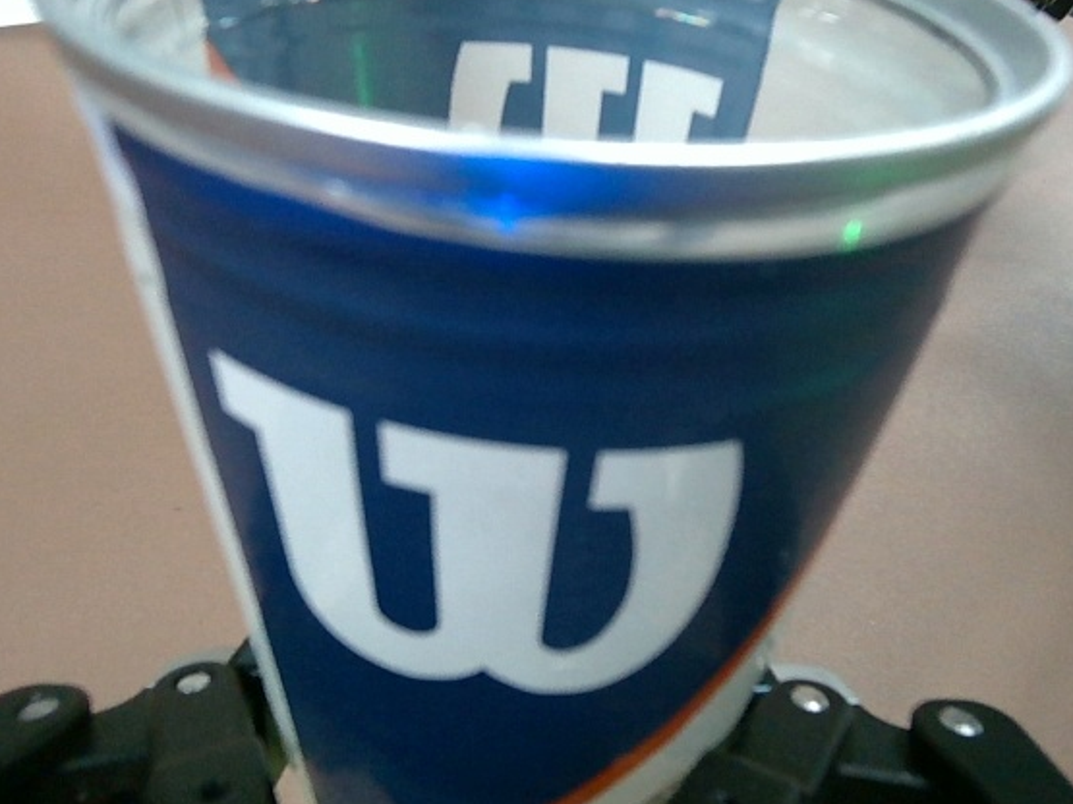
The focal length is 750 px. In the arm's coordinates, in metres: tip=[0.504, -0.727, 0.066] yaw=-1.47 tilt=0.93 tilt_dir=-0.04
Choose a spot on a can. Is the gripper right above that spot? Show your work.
Can: pixel (515, 441)
Going straight down, the gripper lands at: (478, 748)
Gap right in the picture ~ -0.012 m (as if seen from straight overhead; perspective puts the point's pixel right of the landing spot)
Gap up in the picture ~ -0.033 m (as if seen from straight overhead; perspective puts the point's pixel above the landing spot)
Picture right, in the arm's axes = (cos(yaw), sin(yaw)) = (cos(-1.47), sin(-1.47)) = (0.101, -0.995)
Picture up, in the arm's axes = (-sin(yaw), cos(yaw)) = (0.995, 0.101)
Move = gap right * picture right + gap up * picture up = -0.012 * (0.101, -0.995) + (-0.033) * (0.995, 0.101) = (-0.034, 0.009) m
New position = tip + move = (0.504, -0.727) + (-0.034, 0.009) = (0.470, -0.718) m
Length of the move = sqrt((-0.034)**2 + 0.009**2) = 0.035 m
Lined up (within 0.02 m)? 0.035 >= 0.02, so no
